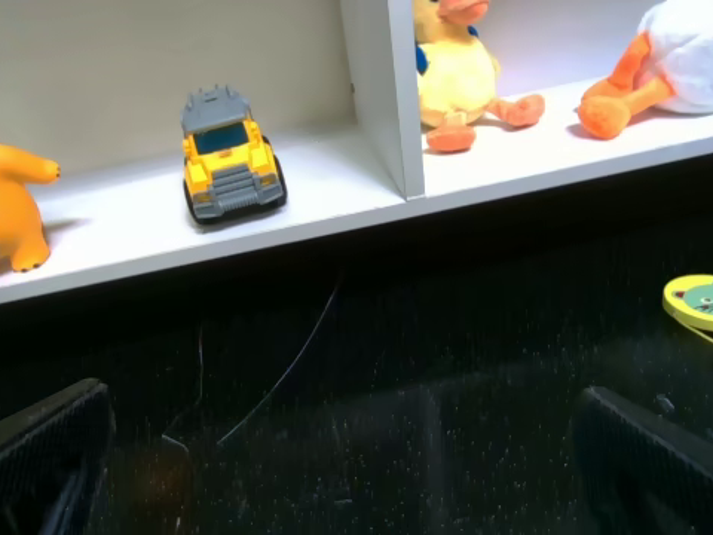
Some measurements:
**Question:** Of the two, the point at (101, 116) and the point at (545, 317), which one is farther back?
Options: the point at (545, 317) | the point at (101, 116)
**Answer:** the point at (101, 116)

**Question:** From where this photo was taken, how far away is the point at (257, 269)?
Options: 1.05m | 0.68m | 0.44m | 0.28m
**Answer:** 0.44m

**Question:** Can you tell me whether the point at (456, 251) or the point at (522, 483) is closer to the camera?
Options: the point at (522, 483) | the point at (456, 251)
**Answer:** the point at (522, 483)

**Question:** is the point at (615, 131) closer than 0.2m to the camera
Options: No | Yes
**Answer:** No

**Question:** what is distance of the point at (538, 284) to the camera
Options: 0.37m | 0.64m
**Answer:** 0.37m

